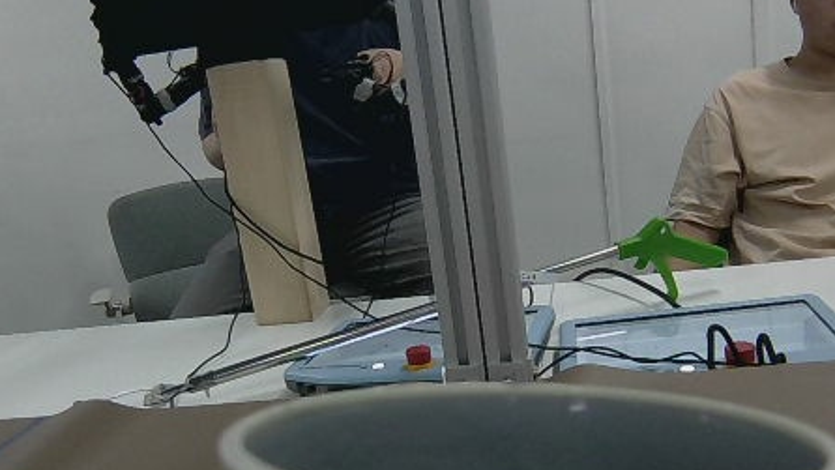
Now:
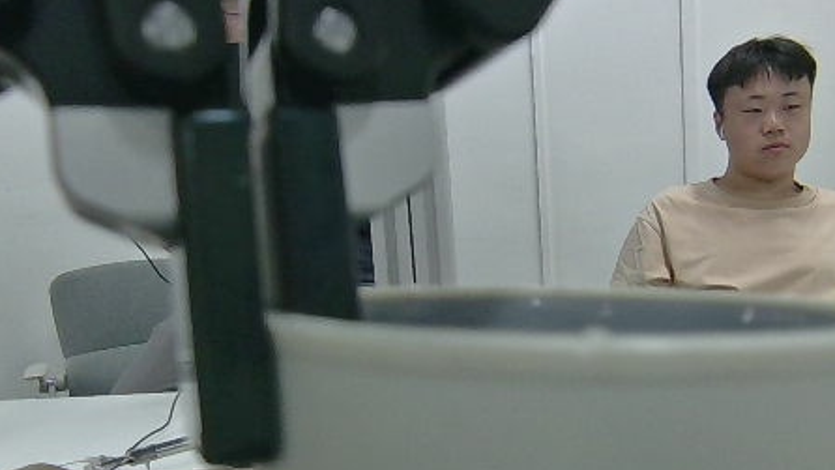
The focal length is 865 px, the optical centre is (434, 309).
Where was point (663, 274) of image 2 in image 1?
[733, 167]
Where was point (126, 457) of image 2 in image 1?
[185, 385]
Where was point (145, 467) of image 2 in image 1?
[204, 394]
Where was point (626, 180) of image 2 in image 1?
[690, 67]
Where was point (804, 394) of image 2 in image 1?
moved
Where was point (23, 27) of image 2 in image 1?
moved
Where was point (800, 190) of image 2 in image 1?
out of view
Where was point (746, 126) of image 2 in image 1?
out of view
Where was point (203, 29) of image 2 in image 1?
moved
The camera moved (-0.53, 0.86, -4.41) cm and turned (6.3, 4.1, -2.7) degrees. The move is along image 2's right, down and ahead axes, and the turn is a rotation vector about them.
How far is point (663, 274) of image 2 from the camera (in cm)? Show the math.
Same point in image 1: (733, 167)
Lens distortion: small
Corrected for the turn = (733, 167) rotated by (-6.3, -4.1, 2.7) degrees = (666, 278)
Disparity in y = 278 − 274 = 4 px, too small to triangulate
Depth ≈ 174.2 cm
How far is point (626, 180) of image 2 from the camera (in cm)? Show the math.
Same point in image 1: (690, 67)
Lens distortion: small
Corrected for the turn = (690, 67) rotated by (-6.3, -4.1, 2.7) degrees = (627, 181)
Disparity in x = 627 − 626 = 1 px, too small to triangulate
Depth ≈ 252.3 cm
